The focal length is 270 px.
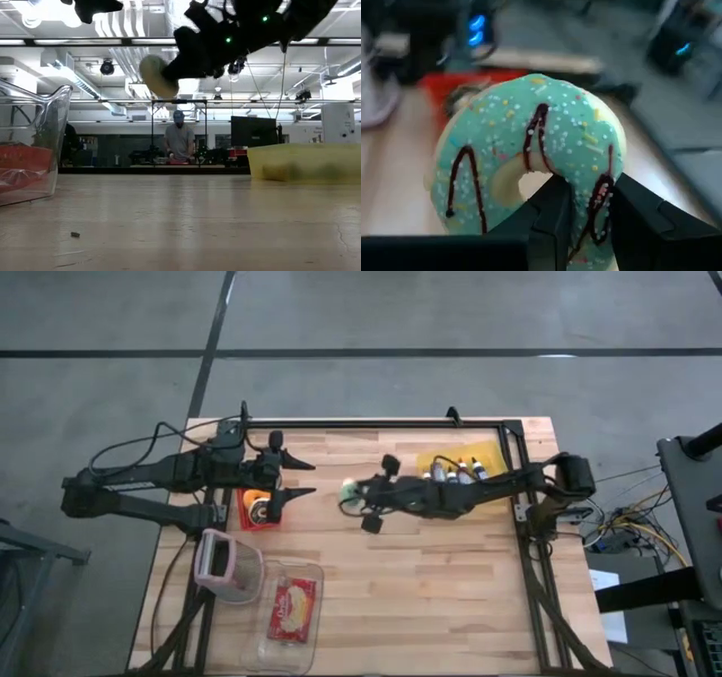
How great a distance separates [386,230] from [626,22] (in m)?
5.333

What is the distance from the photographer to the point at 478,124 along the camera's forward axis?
0.092 metres

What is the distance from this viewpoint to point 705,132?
2339 mm

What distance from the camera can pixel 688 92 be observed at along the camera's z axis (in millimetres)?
2985

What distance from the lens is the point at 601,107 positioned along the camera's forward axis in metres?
0.086

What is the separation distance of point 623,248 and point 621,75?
10.091 ft

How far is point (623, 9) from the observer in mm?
5048

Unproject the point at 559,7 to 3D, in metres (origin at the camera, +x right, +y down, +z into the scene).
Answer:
(0.317, -2.159, 4.530)

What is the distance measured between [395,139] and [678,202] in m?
0.395

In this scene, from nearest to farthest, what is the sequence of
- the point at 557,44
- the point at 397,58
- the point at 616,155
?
the point at 616,155, the point at 397,58, the point at 557,44

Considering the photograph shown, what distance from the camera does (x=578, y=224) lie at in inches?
3.45

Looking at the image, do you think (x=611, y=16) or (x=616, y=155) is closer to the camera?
(x=616, y=155)

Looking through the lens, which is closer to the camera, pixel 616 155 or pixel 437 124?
pixel 616 155

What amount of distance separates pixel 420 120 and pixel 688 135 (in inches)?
92.00

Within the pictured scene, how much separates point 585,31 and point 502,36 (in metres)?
1.435

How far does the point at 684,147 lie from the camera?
6.829 feet

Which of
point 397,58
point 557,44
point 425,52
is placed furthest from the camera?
point 557,44

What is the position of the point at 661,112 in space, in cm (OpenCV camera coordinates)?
(113.7, -21.6, 245.3)

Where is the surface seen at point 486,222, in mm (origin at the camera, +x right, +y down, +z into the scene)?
(-19, 31, 100)

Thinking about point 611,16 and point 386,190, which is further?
point 611,16

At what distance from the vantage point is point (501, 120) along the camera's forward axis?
0.295 ft

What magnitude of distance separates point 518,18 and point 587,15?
4.945 feet

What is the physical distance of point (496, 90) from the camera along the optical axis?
0.304ft
